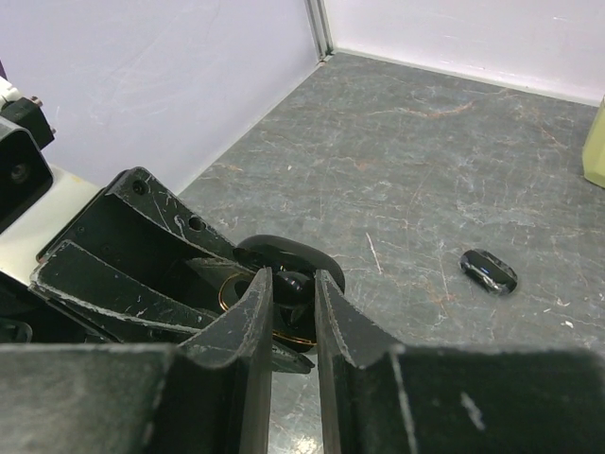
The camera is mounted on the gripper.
Question: Of the surface at (127,159) and the surface at (275,93), which is a longer way from the camera? Return JSON.
Answer: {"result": "surface at (275,93)"}

Question: Find the distance between the surface at (422,199) and the surface at (275,93). Use cm. Return JSON.
Answer: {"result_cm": 47.6}

Question: Please identify which of the surface at (262,329) and the surface at (356,276) is nearest the camera. Return JSON.
Answer: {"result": "surface at (262,329)"}

Question: Do you think the surface at (422,199) or the surface at (88,426) is closer to the camera? Return JSON.
Answer: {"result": "surface at (88,426)"}

Question: what is distance of the surface at (215,216) to the camera
Use cm. Return JSON.
Answer: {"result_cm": 63.0}

Question: Give the 3D distance separating the surface at (88,426) and the surface at (127,159). Use cm. Return JSON.
Answer: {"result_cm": 71.3}

